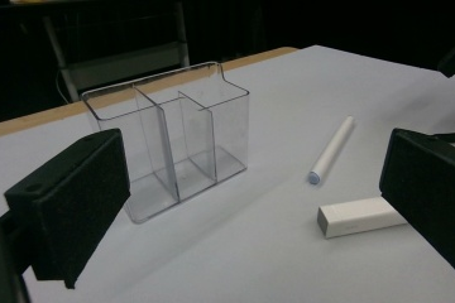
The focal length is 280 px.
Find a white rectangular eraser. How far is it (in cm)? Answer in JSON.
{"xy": [358, 216], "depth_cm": 21.4}
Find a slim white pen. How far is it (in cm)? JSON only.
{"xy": [322, 164], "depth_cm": 28.2}
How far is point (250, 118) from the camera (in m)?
0.391
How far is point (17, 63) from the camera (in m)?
1.448
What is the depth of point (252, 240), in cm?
22.1
